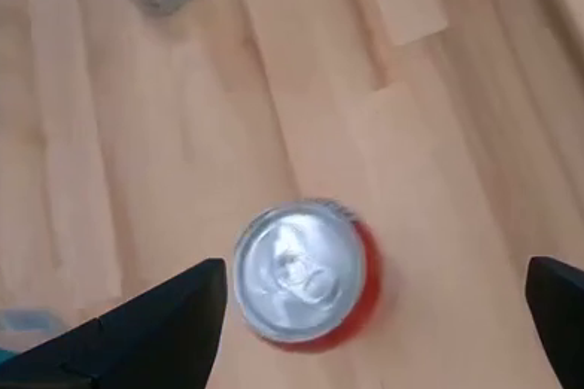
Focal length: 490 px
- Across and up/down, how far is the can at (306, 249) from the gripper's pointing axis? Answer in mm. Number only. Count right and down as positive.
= -23, 31
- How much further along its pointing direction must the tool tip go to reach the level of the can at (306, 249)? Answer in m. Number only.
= 0.072
